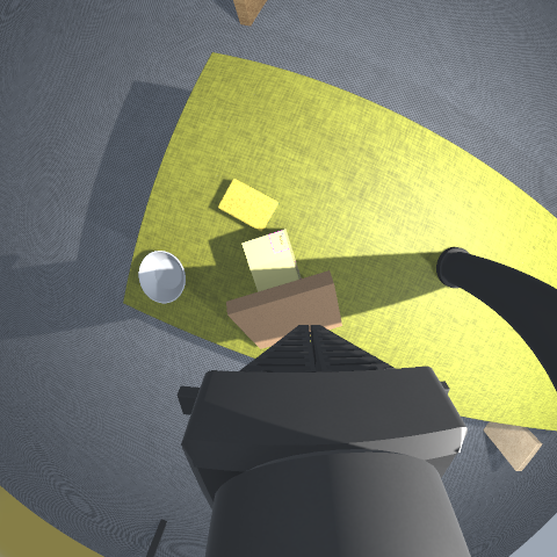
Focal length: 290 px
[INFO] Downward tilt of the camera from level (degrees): 78
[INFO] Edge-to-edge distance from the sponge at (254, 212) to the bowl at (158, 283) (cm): 13
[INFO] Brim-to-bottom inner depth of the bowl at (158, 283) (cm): 3
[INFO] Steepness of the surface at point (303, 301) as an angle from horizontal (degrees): 45
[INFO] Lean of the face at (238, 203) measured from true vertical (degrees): 90
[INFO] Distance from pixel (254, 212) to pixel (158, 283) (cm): 26
